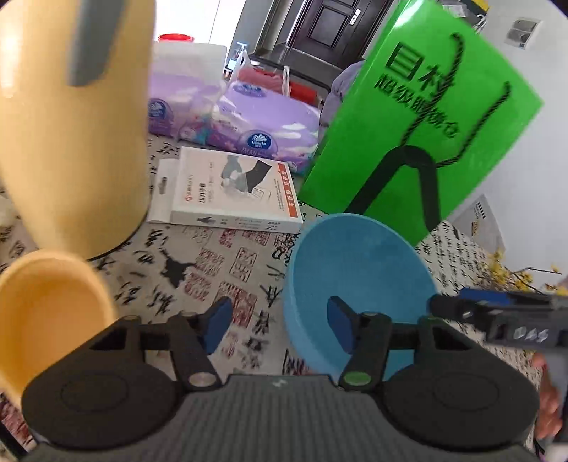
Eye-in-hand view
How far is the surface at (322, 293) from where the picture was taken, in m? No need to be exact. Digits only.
0.22

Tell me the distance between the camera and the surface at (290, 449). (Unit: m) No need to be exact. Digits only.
0.04

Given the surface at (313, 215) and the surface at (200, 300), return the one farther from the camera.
surface at (313, 215)

